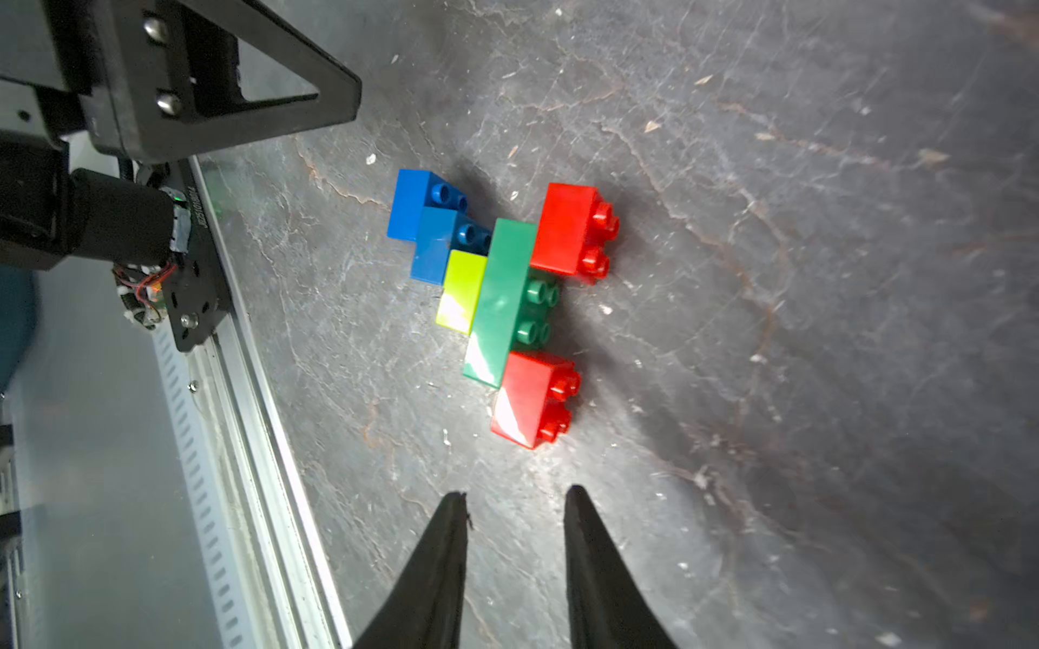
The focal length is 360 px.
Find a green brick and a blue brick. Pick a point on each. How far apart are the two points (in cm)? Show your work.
Green brick: at (521, 291), depth ≈ 14.4 cm
Blue brick: at (423, 190), depth ≈ 17.0 cm
Gap in the image plane ≈ 6.4 cm
Depth gap = 17.0 − 14.4 = 2.6 cm
Total distance = √(gap in the image plane² + depth gap²) = √(6.4² + 2.6²) = 6.9 cm
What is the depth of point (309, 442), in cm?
23.8
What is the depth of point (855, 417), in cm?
12.2
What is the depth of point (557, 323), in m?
0.17
